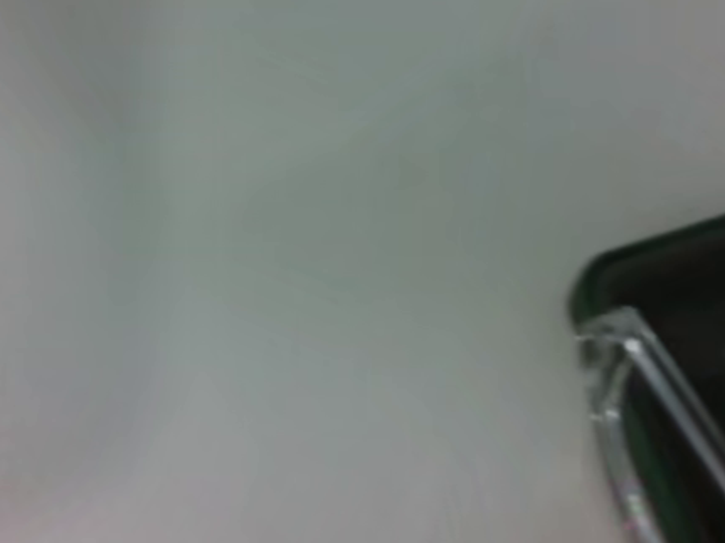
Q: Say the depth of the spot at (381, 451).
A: Roughly 8.7 inches.
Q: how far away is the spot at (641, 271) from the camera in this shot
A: Roughly 8.3 inches.
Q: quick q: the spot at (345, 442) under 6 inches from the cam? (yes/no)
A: No.
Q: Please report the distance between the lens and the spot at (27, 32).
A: Roughly 10.0 inches.
